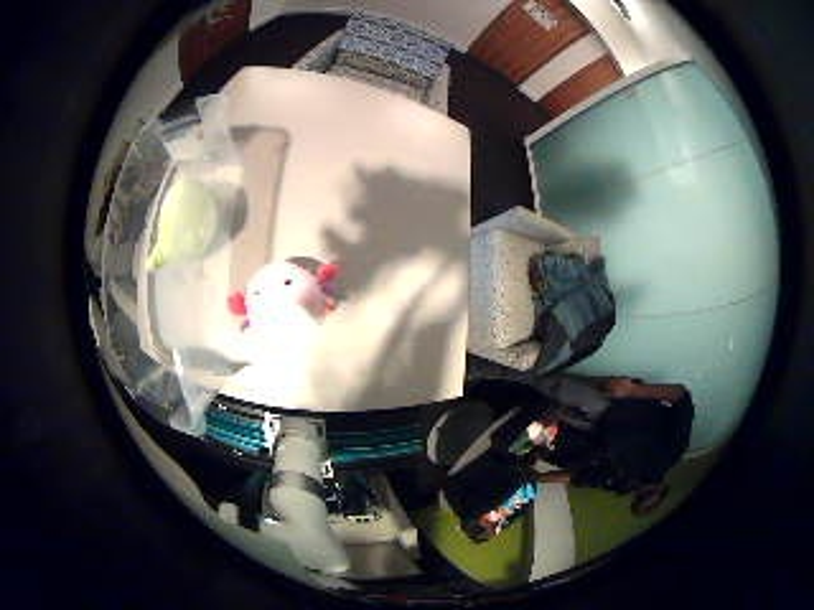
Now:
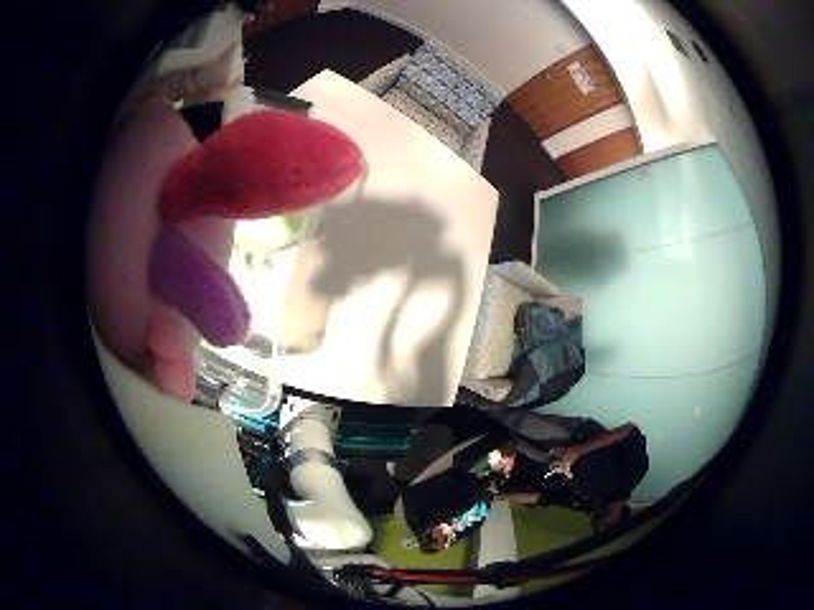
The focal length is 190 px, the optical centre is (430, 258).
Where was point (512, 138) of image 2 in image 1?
[484, 89]
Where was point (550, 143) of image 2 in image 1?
[528, 87]
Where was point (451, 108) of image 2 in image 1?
[400, 63]
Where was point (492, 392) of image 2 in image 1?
[518, 360]
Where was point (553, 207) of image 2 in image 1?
[545, 148]
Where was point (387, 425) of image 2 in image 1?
[388, 429]
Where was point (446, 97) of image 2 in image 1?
[392, 55]
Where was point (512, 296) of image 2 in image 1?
[520, 249]
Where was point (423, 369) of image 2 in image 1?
[411, 360]
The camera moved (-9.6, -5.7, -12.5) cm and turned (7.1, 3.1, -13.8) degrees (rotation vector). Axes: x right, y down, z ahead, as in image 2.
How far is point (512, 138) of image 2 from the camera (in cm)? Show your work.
Same point in image 1: (484, 89)
Lens distortion: too large to triangulate
Estimated depth ≈ 293.4 cm
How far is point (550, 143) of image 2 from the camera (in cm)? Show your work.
Same point in image 1: (528, 87)
Lens distortion: too large to triangulate
Estimated depth ≈ 364.3 cm
